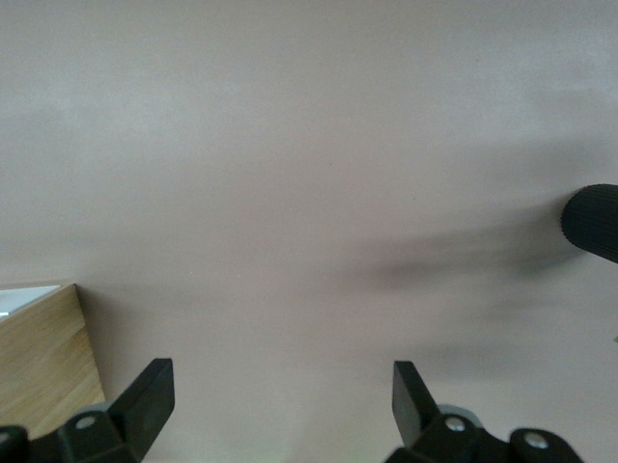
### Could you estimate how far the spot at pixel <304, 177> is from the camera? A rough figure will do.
54 cm from the camera.

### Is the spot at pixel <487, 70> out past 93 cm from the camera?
no

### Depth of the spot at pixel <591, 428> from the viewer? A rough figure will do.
62 cm.

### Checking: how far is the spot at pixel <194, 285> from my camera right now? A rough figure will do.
The spot at pixel <194, 285> sits about 59 cm away.

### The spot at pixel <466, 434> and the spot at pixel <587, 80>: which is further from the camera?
I think the spot at pixel <587, 80>.

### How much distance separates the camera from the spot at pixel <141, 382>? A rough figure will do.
It's roughly 14 cm from the lens.

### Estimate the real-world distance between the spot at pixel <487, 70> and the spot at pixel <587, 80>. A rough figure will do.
About 13 cm apart.

